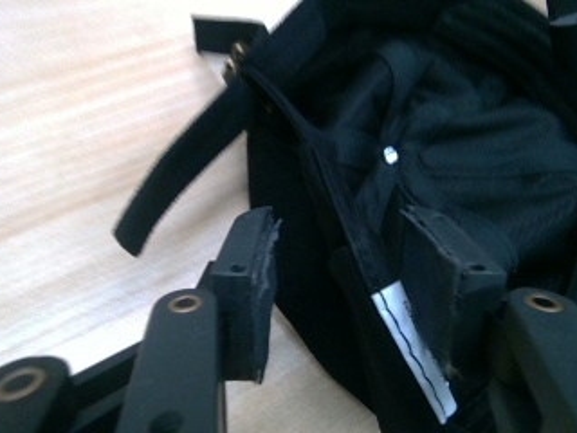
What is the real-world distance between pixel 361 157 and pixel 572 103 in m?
0.106

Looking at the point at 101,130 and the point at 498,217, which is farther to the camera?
the point at 101,130

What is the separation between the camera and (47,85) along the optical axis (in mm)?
182

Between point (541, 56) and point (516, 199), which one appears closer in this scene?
point (516, 199)

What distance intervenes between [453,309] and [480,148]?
0.115 metres

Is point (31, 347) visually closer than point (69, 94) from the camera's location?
Yes

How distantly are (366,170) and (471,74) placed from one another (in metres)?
0.089

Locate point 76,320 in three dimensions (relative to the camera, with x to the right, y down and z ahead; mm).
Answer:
(-72, 35, 135)

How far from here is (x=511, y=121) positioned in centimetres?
16.6

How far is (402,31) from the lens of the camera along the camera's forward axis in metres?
0.203

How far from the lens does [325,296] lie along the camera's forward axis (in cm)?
13.1

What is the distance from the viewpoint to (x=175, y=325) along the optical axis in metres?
0.063

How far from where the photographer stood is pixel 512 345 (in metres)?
0.063

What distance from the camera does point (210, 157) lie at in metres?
0.136

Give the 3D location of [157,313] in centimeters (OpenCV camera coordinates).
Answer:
(-2.2, 1.6, 6.6)

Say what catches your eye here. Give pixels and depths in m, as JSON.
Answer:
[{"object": "cap", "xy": [493, 154], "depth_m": 0.163}, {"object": "white label", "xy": [410, 347], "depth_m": 0.081}]

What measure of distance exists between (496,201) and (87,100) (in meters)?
0.183

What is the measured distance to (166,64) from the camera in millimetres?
197
